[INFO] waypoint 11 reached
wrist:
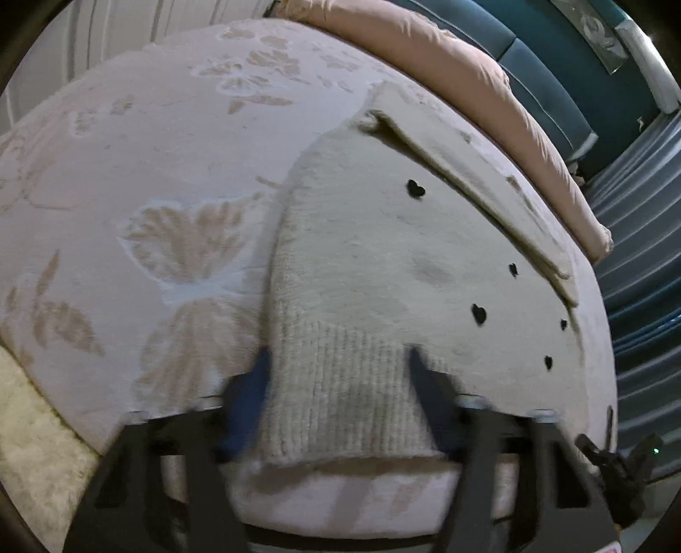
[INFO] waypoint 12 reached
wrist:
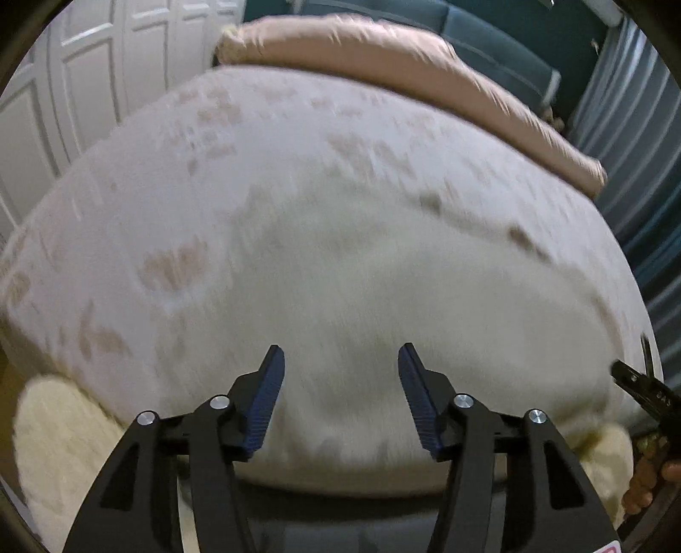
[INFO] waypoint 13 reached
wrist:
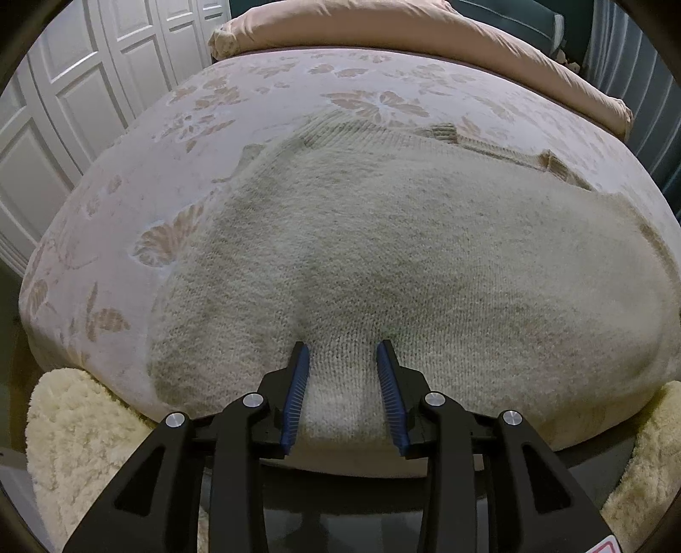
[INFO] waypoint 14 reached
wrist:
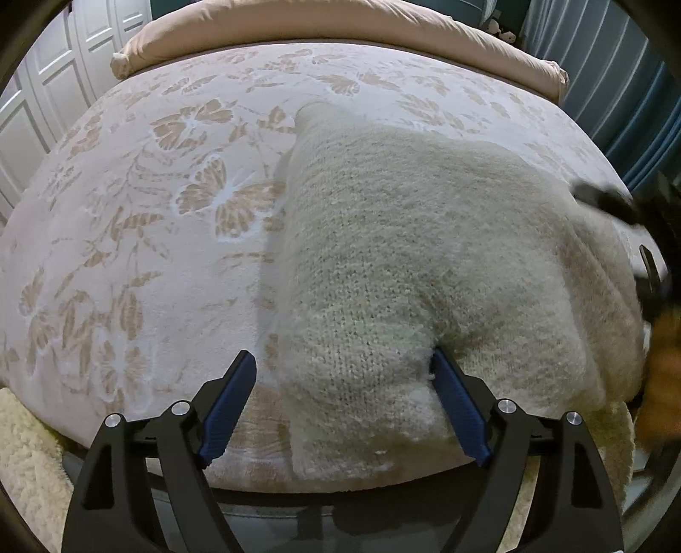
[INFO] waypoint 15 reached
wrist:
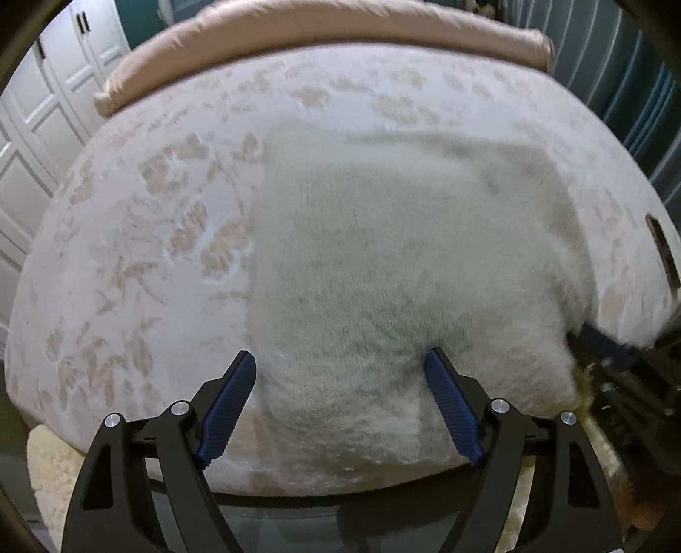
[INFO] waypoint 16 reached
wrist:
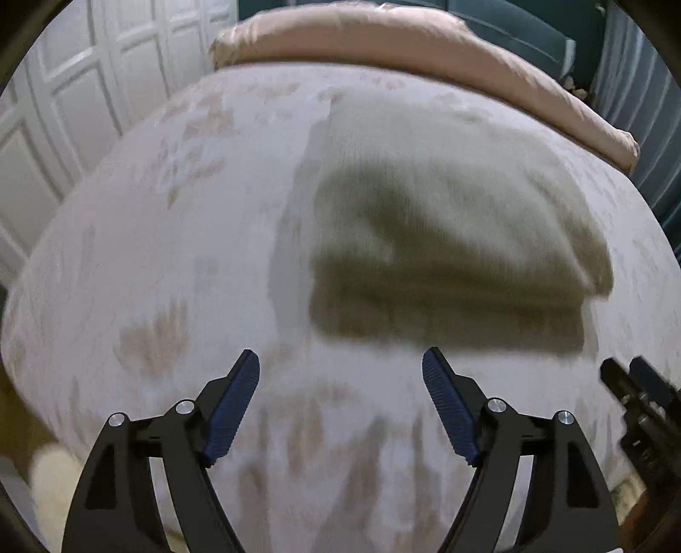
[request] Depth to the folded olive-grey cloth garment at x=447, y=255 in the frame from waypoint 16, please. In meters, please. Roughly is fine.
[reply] 0.13
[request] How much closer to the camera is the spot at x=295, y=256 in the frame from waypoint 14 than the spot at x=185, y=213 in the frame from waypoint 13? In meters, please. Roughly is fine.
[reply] 0.06
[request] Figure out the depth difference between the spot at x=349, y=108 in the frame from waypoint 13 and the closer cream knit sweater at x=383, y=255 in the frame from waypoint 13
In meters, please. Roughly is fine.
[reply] 0.15
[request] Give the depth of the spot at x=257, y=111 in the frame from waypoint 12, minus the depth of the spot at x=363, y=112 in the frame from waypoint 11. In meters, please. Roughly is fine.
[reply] 0.09
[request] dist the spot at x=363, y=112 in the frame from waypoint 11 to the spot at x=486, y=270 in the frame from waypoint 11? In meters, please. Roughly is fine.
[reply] 0.23
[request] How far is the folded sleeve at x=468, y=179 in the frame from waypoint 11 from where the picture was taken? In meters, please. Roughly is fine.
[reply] 0.30
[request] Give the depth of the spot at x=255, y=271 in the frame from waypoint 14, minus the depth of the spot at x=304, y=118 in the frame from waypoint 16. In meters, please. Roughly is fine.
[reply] -0.13
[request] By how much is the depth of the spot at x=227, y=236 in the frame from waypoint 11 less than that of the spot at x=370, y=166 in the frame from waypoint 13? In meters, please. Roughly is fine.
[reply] 0.03
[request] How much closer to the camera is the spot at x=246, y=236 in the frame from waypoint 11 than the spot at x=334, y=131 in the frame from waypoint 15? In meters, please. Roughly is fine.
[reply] 0.14
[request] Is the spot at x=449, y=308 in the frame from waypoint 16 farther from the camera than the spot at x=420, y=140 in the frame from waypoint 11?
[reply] no
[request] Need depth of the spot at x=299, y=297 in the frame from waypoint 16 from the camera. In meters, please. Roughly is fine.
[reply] 0.17
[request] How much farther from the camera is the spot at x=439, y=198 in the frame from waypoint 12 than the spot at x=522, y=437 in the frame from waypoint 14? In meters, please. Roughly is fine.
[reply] 0.28
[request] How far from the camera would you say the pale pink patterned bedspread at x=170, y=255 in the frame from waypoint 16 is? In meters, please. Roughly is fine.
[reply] 0.17
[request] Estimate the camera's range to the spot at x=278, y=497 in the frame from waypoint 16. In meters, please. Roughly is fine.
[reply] 0.11
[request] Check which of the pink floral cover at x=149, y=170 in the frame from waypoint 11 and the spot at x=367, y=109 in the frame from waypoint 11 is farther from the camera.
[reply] spot at x=367, y=109 in the frame from waypoint 11
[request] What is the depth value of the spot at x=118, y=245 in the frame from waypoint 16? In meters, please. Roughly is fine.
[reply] 0.17
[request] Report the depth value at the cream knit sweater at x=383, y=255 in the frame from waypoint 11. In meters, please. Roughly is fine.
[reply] 0.17
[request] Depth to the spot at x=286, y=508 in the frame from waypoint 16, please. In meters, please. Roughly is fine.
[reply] 0.10
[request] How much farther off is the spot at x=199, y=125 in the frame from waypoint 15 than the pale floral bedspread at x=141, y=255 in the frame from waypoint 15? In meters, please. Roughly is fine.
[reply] 0.11
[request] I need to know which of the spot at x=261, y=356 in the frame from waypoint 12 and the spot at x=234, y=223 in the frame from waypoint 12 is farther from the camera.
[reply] spot at x=234, y=223 in the frame from waypoint 12
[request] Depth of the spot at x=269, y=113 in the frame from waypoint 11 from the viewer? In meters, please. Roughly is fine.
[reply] 0.20
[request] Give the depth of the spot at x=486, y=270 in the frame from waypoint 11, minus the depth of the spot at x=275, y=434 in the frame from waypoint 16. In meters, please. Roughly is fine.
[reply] 0.11
